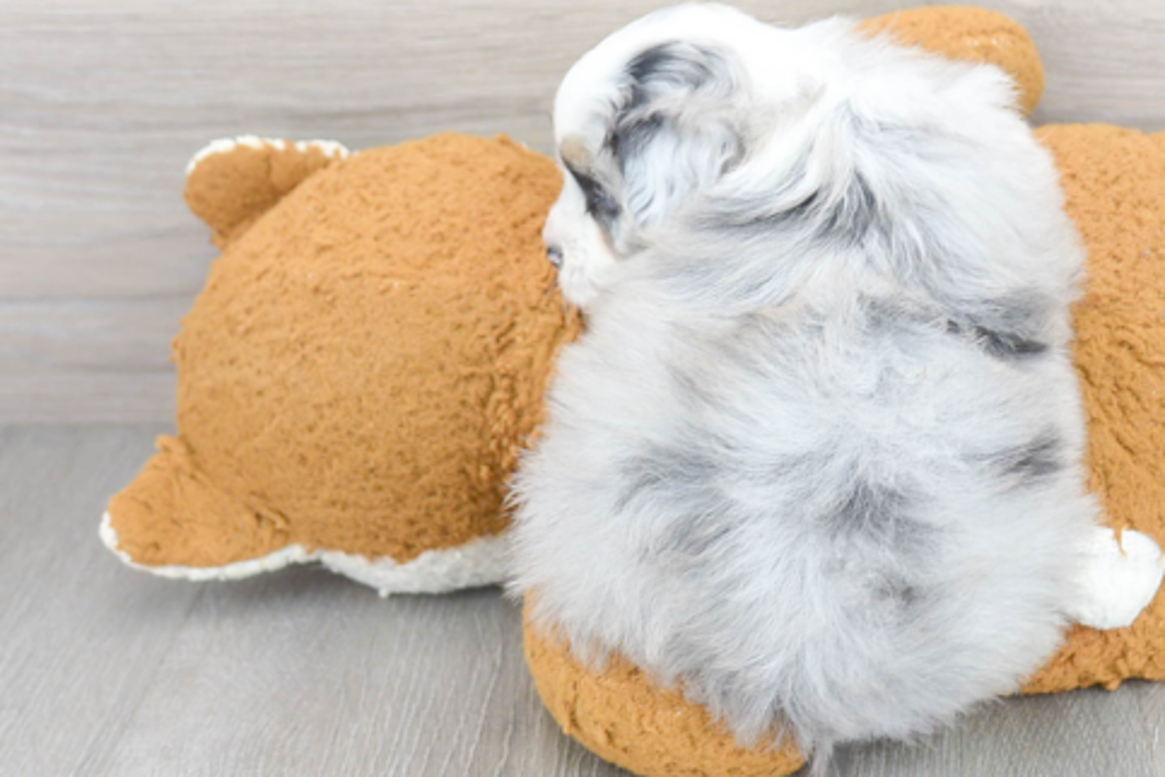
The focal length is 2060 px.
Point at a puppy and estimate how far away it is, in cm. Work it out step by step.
Pixel: (806, 382)
Opposite edges: (748, 20), (864, 737)
Span in pixels = sqrt((864 - 748)^2 + (737 - 20)^2) = 726 px
Actual span ≈ 21.1 cm
Depth = focal length * actual span / span in pixels = 2060 * 21.1 / 726 = 59.9 cm
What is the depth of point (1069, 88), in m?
0.79
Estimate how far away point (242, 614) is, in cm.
73.7
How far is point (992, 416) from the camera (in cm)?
59.7
